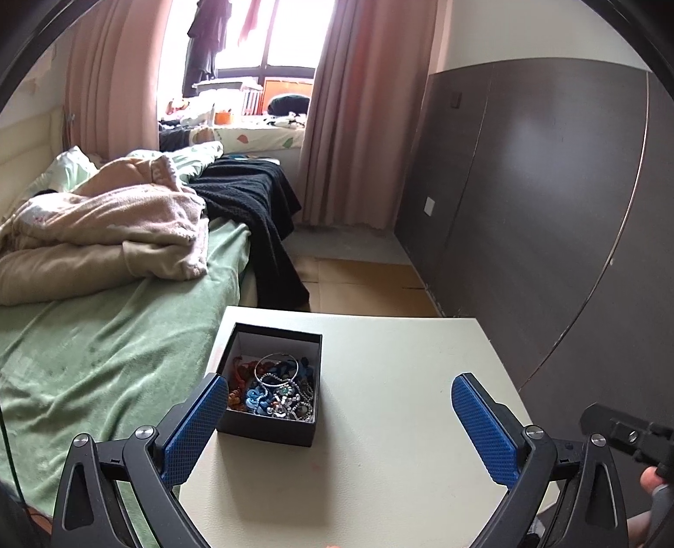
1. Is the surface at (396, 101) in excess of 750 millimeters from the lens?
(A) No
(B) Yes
B
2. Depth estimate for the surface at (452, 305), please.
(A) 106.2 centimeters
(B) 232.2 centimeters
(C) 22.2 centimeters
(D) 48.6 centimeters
A
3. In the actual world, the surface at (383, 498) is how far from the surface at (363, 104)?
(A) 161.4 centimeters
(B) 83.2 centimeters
A
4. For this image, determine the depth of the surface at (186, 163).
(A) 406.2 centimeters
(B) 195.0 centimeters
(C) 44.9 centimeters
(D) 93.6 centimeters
D
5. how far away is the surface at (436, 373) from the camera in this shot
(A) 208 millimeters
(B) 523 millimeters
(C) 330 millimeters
C
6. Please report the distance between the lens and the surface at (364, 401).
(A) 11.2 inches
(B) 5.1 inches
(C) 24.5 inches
A
